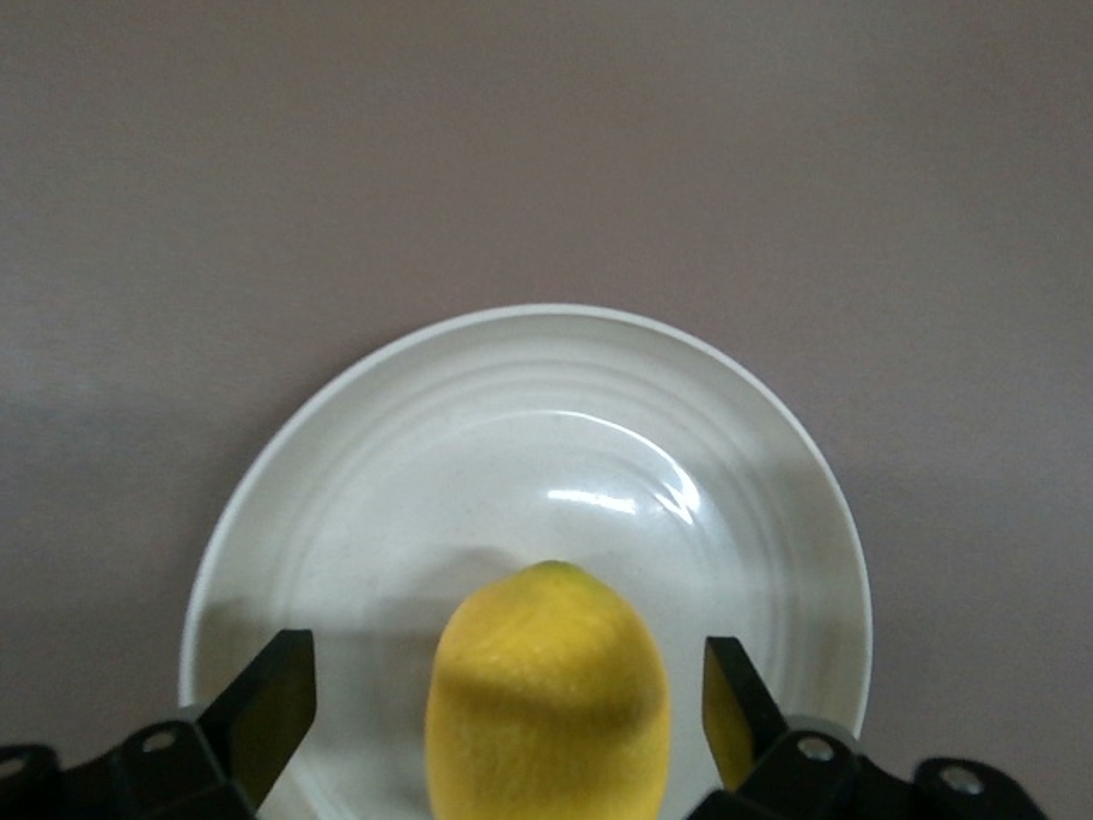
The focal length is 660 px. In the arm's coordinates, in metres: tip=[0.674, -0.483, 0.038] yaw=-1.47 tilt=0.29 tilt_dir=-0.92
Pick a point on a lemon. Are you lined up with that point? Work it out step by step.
Lemon: at (547, 701)
Going straight down, the gripper lands at: (510, 667)
Gap right in the image ≈ 0.005 m
Gap up in the image ≈ -0.002 m
Image right, in the arm's axes = (cos(yaw), sin(yaw)) = (cos(-1.47), sin(-1.47)) = (0.101, -0.995)
Image up, in the arm's axes = (-sin(yaw), cos(yaw)) = (0.995, 0.101)
Move = gap right * image right + gap up * image up = 0.005 * (0.101, -0.995) + (-0.002) * (0.995, 0.101) = (-0.001, -0.005) m
Goal = tip + move = (0.674, -0.483) + (-0.001, -0.005) = (0.673, -0.488) m
Distance to move = sqrt((-0.001)^2 + (-0.005)^2) = 0.005 m
Lined up (within 0.02 m)? 0.005 < 0.02, so yes
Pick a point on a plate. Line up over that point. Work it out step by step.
Plate: at (514, 393)
Going straight down, the gripper lands at: (510, 667)
Gap right in the image ≈ 0.007 m
Gap up in the image ≈ 0.071 m
Image right, in the arm's axes = (cos(yaw), sin(yaw)) = (cos(-1.47), sin(-1.47)) = (0.101, -0.995)
Image up, in the arm's axes = (-sin(yaw), cos(yaw)) = (0.995, 0.101)
Move = gap right * image right + gap up * image up = 0.007 * (0.101, -0.995) + 0.071 * (0.995, 0.101) = (0.071, 0.000) m
Goal = tip + move = (0.674, -0.483) + (0.071, 0.000) = (0.745, -0.483) m
Distance to move = sqrt(0.071^2 + 0.000^2) = 0.071 m
Already lined up (within 0.02 m)? 0.071 >= 0.02, so no
